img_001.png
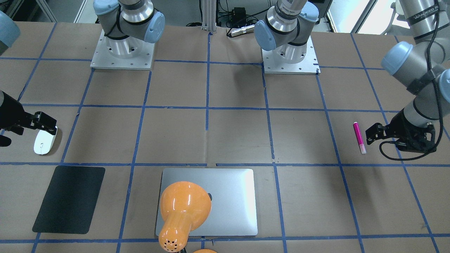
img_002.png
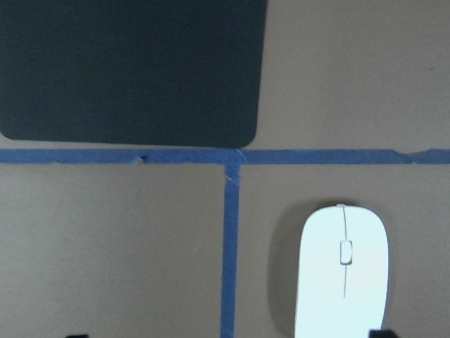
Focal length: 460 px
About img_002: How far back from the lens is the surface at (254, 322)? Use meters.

The depth is 0.326 m.

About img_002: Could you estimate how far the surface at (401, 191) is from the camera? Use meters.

I'd say 0.308 m.

